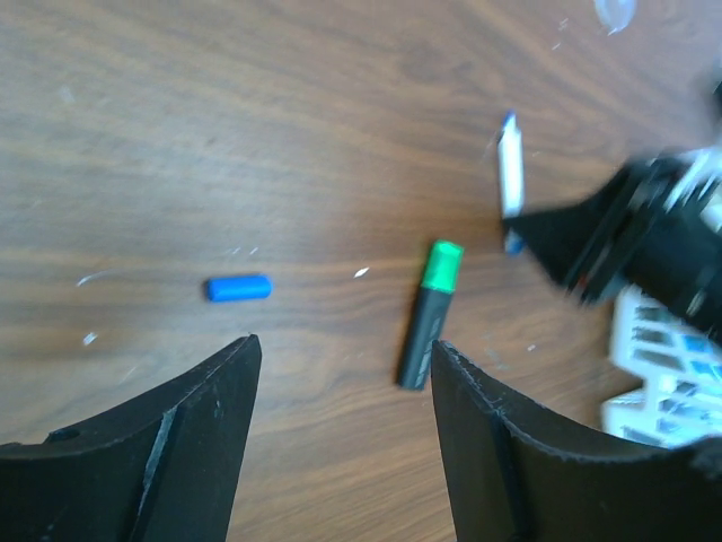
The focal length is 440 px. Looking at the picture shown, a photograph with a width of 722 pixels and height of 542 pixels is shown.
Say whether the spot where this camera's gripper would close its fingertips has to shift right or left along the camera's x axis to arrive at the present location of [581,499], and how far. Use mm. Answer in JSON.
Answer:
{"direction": "right", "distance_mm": 33}

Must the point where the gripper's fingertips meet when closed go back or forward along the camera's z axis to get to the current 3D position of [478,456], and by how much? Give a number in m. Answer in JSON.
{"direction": "back", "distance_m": 0.061}

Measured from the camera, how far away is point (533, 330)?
1.337 ft

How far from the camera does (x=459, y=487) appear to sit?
104 millimetres

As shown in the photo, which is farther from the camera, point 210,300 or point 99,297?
point 210,300

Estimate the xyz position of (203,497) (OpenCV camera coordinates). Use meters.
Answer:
(-0.036, 0.049, 0.096)

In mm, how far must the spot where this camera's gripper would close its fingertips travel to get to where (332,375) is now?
135

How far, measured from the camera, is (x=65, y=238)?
0.186 meters

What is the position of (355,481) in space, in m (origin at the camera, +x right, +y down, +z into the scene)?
(-0.008, 0.140, 0.296)

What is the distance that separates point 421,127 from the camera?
0.985 feet

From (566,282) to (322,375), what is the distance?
0.576 ft

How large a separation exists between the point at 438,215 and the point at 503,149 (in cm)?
8.7

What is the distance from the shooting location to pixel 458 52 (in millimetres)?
314

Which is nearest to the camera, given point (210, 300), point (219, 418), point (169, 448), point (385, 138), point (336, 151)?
point (169, 448)

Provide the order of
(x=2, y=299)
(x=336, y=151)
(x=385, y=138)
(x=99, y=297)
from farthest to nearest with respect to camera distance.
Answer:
(x=385, y=138) → (x=336, y=151) → (x=99, y=297) → (x=2, y=299)

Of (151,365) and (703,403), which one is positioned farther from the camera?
(703,403)

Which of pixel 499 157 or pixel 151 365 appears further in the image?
pixel 499 157

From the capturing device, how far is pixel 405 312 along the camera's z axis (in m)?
0.308

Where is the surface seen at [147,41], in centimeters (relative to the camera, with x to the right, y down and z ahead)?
(-10.0, -10.6, 19.7)

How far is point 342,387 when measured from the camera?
28.2 cm

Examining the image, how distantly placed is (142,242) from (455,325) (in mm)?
227

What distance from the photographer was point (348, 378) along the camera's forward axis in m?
0.284

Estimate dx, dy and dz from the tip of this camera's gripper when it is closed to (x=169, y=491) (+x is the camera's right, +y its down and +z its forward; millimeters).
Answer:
(-28, 15, -69)

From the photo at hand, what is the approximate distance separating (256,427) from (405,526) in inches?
6.36

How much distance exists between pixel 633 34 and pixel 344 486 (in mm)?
530

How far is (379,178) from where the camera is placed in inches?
11.14

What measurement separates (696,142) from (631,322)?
0.321 meters
